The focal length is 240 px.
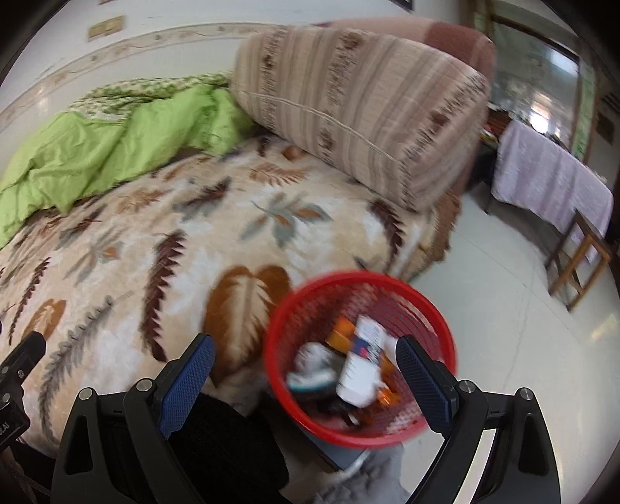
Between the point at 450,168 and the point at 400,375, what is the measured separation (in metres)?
0.344

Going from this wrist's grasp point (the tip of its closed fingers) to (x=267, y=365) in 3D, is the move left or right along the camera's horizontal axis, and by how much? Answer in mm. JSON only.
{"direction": "left", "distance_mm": 36}

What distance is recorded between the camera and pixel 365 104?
14.39 inches

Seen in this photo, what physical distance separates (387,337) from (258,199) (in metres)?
0.332

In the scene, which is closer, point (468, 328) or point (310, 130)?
point (310, 130)

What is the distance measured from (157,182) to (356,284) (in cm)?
57.7

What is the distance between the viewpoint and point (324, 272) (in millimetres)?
322

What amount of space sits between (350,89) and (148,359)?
0.559m

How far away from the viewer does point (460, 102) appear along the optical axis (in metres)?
0.247

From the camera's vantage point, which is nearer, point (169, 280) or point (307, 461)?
point (169, 280)

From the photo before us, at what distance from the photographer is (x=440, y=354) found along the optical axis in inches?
9.19

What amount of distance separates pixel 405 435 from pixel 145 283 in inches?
13.96

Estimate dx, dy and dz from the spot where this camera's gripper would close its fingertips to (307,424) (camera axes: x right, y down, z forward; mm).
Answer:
(1, 94, 38)

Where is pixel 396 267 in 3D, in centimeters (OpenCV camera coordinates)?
(17.0, -0.1, 42.4)

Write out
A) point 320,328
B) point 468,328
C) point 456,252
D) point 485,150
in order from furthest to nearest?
point 485,150
point 456,252
point 468,328
point 320,328

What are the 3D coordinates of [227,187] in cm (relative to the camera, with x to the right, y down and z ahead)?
(-17.1, -17.6, 48.1)

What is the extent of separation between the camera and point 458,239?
43.36 inches

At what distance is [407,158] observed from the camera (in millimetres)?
338

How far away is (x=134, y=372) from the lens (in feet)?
0.649

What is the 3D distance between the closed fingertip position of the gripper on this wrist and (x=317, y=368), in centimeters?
17.6

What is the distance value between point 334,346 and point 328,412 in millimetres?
100

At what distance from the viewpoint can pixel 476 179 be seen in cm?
152.5

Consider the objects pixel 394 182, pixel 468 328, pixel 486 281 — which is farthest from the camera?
pixel 486 281

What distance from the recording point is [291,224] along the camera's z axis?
1.234 feet

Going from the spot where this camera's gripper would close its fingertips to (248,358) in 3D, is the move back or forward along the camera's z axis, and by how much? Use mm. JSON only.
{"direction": "forward", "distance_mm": 128}

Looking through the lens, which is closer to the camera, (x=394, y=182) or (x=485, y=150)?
(x=394, y=182)

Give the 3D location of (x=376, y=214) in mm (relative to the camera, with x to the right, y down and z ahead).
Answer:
(129, -98, 416)
